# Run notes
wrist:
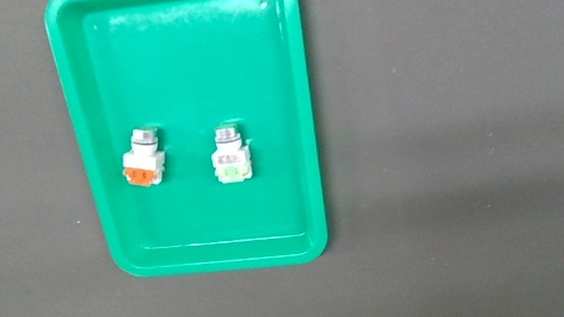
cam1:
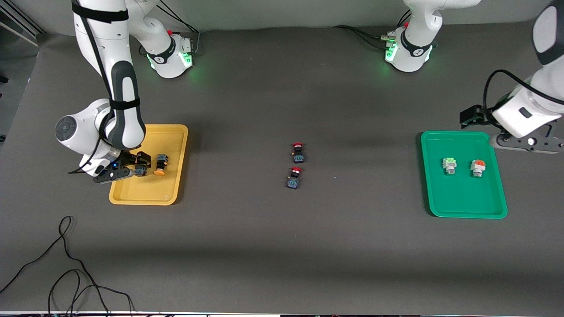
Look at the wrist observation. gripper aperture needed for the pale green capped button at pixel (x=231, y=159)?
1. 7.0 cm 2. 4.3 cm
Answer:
2
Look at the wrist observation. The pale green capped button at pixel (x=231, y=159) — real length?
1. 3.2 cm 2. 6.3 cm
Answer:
2
